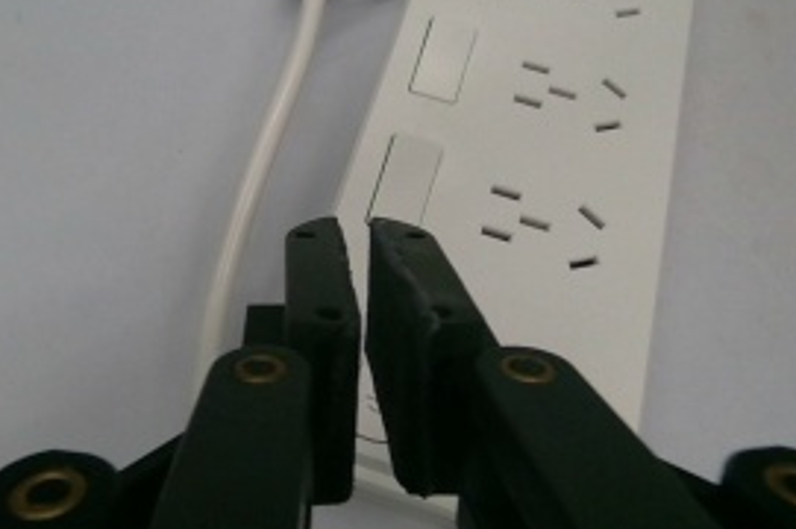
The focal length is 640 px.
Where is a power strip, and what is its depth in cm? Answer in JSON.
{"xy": [515, 145], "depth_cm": 17.3}
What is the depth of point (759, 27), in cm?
22.1
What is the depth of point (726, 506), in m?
0.060
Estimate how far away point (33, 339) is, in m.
0.177
